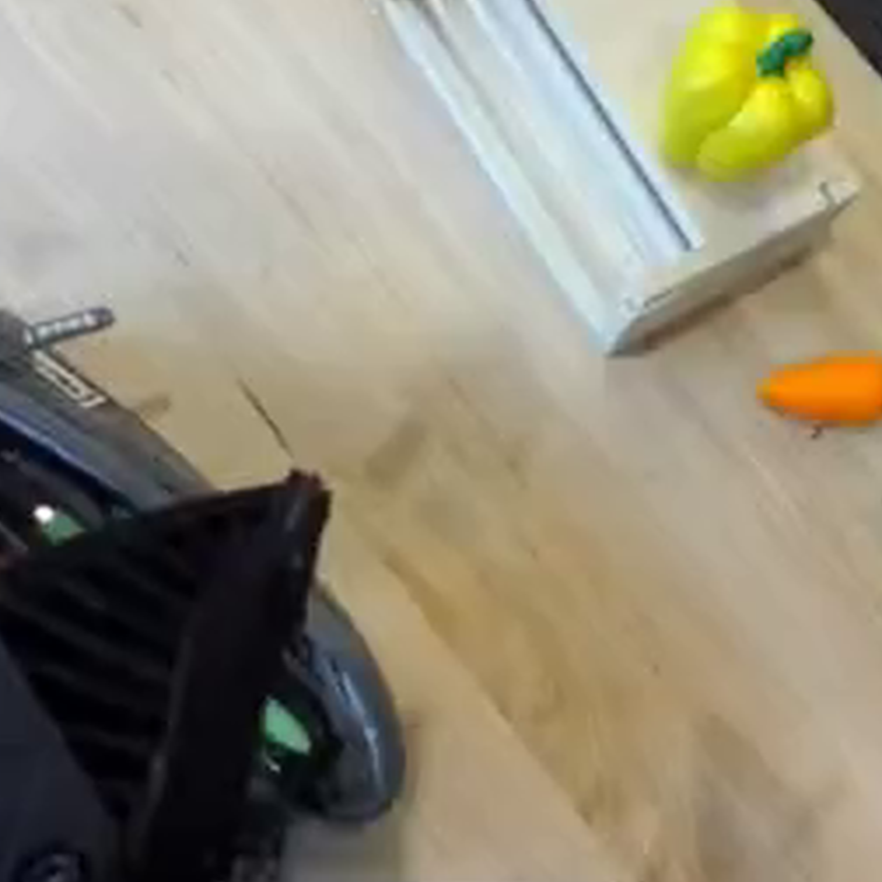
As the crow flies, the yellow toy pepper at (747, 92) to the orange carrot toy at (848, 390) is 13.2 cm.
The camera's distance to the yellow toy pepper comes out to 44.0 cm.
In reality, the yellow toy pepper is 5.7 cm wide.
